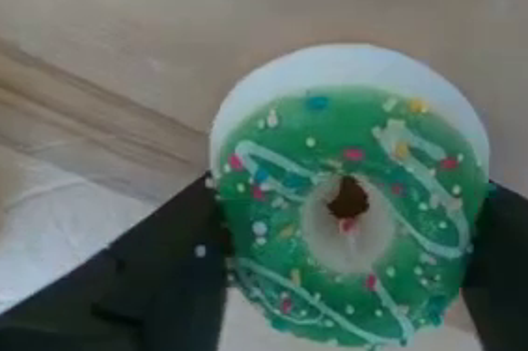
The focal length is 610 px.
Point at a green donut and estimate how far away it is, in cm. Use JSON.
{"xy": [351, 284], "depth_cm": 8.8}
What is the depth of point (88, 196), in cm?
10.9
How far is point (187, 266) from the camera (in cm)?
7.4
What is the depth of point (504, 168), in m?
0.10
